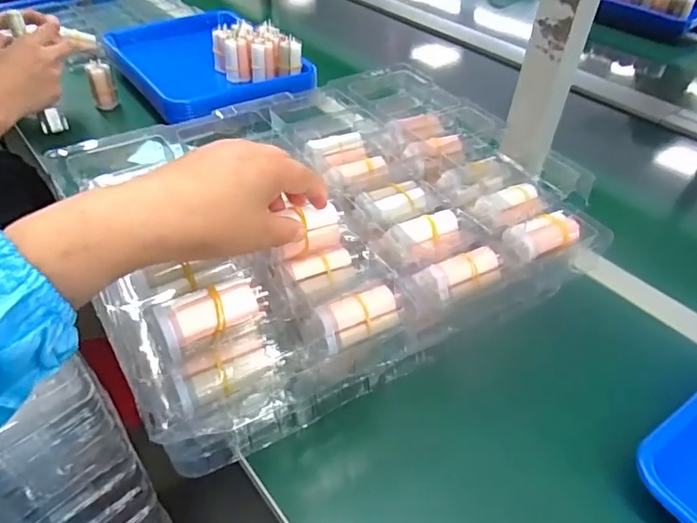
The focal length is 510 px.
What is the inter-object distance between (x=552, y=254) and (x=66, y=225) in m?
0.37

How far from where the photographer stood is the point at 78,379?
0.47m

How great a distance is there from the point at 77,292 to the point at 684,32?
1406 millimetres

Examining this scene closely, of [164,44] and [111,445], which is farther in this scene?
[164,44]

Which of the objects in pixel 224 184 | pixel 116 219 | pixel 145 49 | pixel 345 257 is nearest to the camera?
pixel 116 219

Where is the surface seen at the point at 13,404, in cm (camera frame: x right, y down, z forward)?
(-17.8, 7.6, 27.0)

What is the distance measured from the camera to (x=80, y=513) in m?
0.55

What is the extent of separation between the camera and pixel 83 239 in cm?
25.6

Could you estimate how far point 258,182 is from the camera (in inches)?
11.98

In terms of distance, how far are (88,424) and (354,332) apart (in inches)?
12.15

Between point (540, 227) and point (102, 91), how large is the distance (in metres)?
0.67

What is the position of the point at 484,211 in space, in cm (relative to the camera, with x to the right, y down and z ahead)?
(12.7, -4.7, 47.5)

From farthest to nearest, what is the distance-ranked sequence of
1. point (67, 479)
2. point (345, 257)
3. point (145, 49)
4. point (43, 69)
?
point (145, 49) → point (43, 69) → point (67, 479) → point (345, 257)

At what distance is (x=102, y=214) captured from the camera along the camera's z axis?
0.26 metres

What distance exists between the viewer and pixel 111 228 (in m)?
0.26

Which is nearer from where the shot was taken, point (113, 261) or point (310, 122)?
point (113, 261)

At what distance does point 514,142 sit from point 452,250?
0.536ft

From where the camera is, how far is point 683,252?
156.0cm

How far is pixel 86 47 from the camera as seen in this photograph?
2.993ft

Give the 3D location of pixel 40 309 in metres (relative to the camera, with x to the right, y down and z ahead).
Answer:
(-0.151, 0.024, 0.250)

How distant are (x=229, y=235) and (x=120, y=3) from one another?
1.07m

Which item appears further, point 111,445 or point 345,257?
point 111,445

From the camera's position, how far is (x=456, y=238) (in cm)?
45.2
